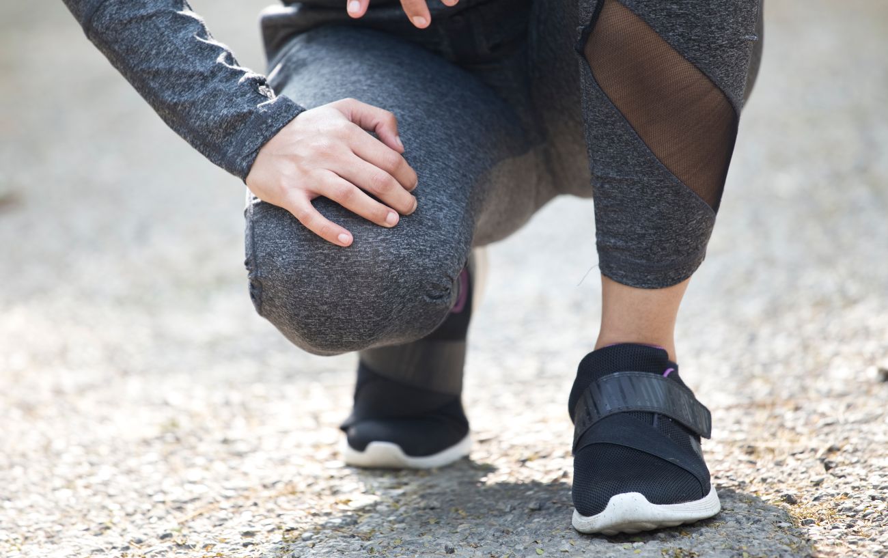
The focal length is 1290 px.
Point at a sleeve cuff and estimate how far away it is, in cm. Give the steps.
Location: (259, 133)
Endpoints: (227, 171), (289, 98)
Span in the image = sqrt((289 - 227)^2 + (171 - 98)^2) = 96 px
Physical span ≈ 6.8 cm
Depth = focal length * physical span / span in the image = 1290 * 6.8 / 96 = 91.4 cm
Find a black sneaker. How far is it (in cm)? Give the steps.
Location: (414, 395)
Endpoints: (376, 466), (476, 257)
Span in the image = sqrt((476 - 376)^2 + (466 - 257)^2) = 232 px
Physical span ≈ 20.5 cm
Depth = focal length * physical span / span in the image = 1290 * 20.5 / 232 = 114.0 cm
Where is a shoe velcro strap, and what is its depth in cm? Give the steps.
Location: (639, 400)
Endpoints: (579, 400), (709, 410)
Span in the image = sqrt((709 - 579)^2 + (410 - 400)^2) = 130 px
Physical span ≈ 9.2 cm
Depth = focal length * physical span / span in the image = 1290 * 9.2 / 130 = 91.3 cm
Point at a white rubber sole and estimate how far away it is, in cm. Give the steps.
Location: (645, 514)
Endpoints: (571, 522), (720, 505)
Span in the image = sqrt((720 - 571)^2 + (522 - 505)^2) = 150 px
Physical span ≈ 10.1 cm
Depth = focal length * physical span / span in the image = 1290 * 10.1 / 150 = 86.9 cm
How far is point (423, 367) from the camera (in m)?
1.131
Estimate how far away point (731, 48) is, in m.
0.878
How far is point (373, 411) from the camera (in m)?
1.142
